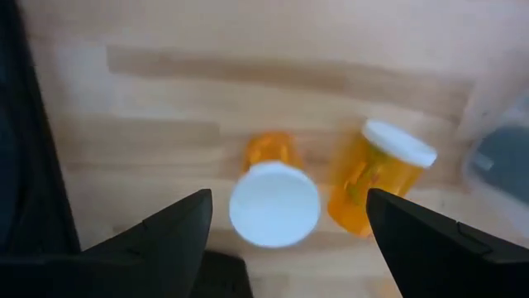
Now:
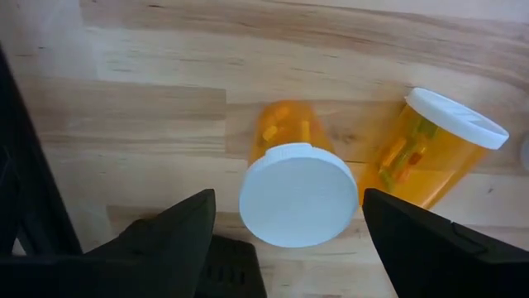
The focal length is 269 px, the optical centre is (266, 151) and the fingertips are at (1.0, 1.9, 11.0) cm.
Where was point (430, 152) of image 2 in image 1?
[384, 172]
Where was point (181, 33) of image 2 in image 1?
[186, 79]
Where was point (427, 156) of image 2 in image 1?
[383, 175]
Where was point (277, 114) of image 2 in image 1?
[261, 142]
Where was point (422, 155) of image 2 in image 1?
[379, 174]
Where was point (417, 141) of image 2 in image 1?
[374, 163]
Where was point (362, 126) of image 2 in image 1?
[328, 152]
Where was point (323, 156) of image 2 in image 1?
[291, 172]
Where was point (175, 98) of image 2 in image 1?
[178, 130]
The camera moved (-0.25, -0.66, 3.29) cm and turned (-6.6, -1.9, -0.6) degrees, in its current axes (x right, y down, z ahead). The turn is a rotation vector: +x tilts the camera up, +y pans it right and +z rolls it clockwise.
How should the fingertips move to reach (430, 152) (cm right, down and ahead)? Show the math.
In image 1: (384, 172)
Lens distortion: small
Corrected for the turn = (384, 172) rotated by (6.6, 1.9, 0.6) degrees = (394, 142)
Shift in x = 394 - 430 = -36 px
Pixels from centre = 394 - 266 = 128 px
Depth = (focal length × move right - pixels from centre × move ahead) / shift = (269 × (-0.25) - 128 × 3.29) / (-36) = (-67.25 - 421.12) / (-36) = -488.37 / (-36) = 13.6 cm
Right of the camera = (x - centre x) × depth / focal length = (430 - 266) × 13.6 / 269 = 8.3 cm
Down from the camera = (y - centre y) × depth / focal length = (152 - 151) × 13.6 / 269 = 0.1 cm
From the fingertips = (right, down, depth) - fingertips = (8.3, 0.1, 13.6) - (1.0, 1.9, 11.0) = (7.3, -1.8, 2.6) cm
If I closed now, would that point be between the fingertips? no
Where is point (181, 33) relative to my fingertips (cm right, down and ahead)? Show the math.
In image 1: (186, 79)
Lens distortion: small
Corrected for the turn = (186, 79) rotated by (6.6, 1.9, 0.6) degrees = (194, 45)
Shift in x = 194 - 181 = 13 px
Pixels from centre = 194 - 266 = -72 px
Depth = (focal length × move right - pixels from centre × move ahead) / shift = (269 × (-0.25) - (-72) × 3.29) / 13 = (-67.25 - (-236.88)) / 13 = 169.63 / 13 = 13.0 cm
Right of the camera = (x - centre x) × depth / focal length = (181 - 266) × 13.0 / 269 = -4.1 cm
Down from the camera = (y - centre y) × depth / focal length = (33 - 151) × 13.0 / 269 = -5.7 cm
From the fingertips = (right, down, depth) - fingertips = (-4.1, -5.7, 13.0) - (1.0, 1.9, 11.0) = (-5.1, -7.6, 2.0) cm
If I closed now, would that point be between the fingertips? no
